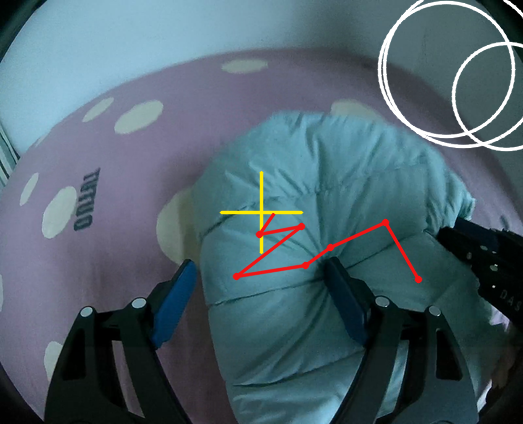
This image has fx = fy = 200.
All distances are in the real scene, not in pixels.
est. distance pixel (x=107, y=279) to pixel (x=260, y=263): 16.6 centimetres
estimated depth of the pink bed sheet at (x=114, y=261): 15.6 centimetres
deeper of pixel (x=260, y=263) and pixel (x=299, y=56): pixel (x=299, y=56)
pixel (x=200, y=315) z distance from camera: 14.3 centimetres
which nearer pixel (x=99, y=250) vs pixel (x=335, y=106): pixel (x=99, y=250)
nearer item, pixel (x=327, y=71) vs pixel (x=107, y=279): pixel (x=107, y=279)
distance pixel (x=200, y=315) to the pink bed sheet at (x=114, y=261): 10.4 centimetres
